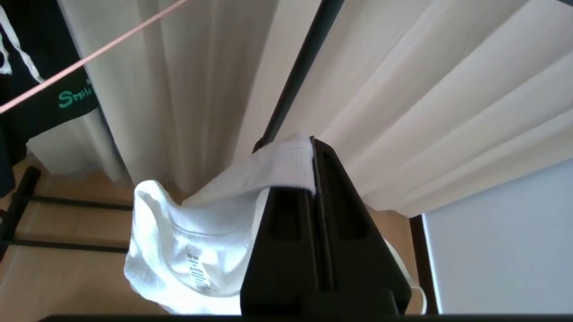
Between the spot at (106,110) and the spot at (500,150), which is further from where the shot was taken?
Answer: the spot at (500,150)
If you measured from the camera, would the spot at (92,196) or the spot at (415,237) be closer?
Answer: the spot at (92,196)
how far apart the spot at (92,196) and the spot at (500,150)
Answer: ~1486 millimeters
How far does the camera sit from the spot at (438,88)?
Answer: ~657 millimeters
